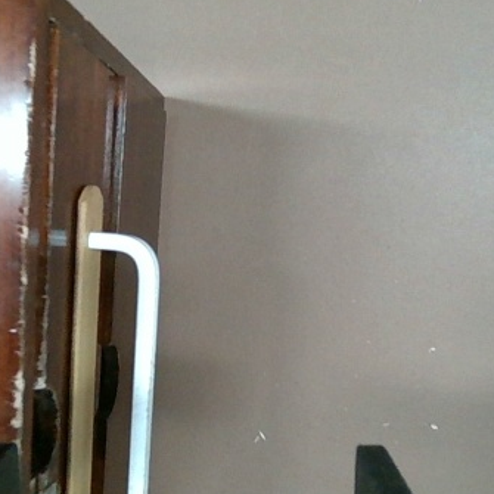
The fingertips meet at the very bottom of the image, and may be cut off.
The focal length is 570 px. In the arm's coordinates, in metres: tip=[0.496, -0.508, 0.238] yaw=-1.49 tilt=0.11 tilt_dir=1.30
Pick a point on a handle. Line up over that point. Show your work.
Handle: at (139, 385)
Where the gripper would land: (243, 328)
Gap right in the image ≈ -0.037 m
Gap up in the image ≈ 0.000 m
Image right, in the arm's axes = (cos(yaw), sin(yaw)) = (cos(-1.49), sin(-1.49)) = (0.081, -0.997)
Image up, in the arm's axes = (-sin(yaw), cos(yaw)) = (0.997, 0.081)
Move = gap right · image right + gap up · image up = -0.037 · (0.081, -0.997) + 0.000 · (0.997, 0.081) = (-0.003, 0.037) m
New position = tip + move = (0.496, -0.508) + (-0.003, 0.037) = (0.493, -0.471) m
Length of the move = √((-0.003)² + 0.037²) = 0.037 m
Lined up before moving (within 0.02 m)? 0.037 ≥ 0.02, so no
